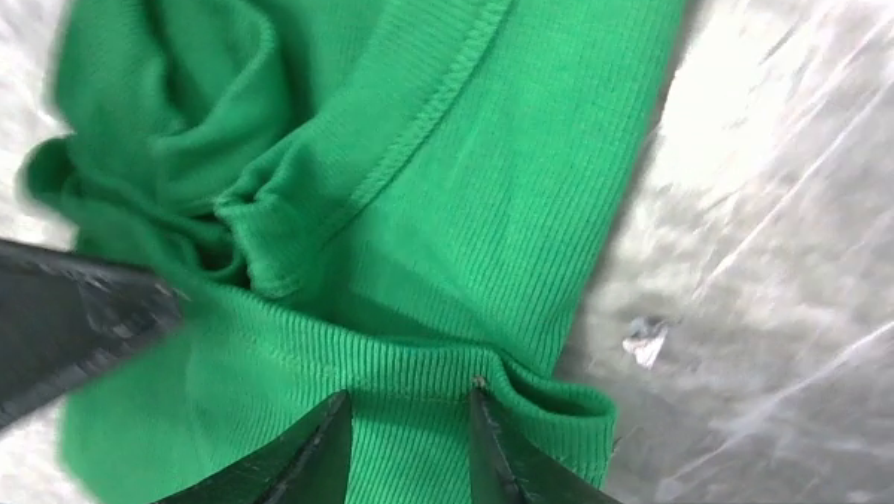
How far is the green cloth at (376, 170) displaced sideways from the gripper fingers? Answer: 0.9 centimeters to the left.
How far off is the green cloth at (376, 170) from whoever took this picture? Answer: 15.4 centimeters.
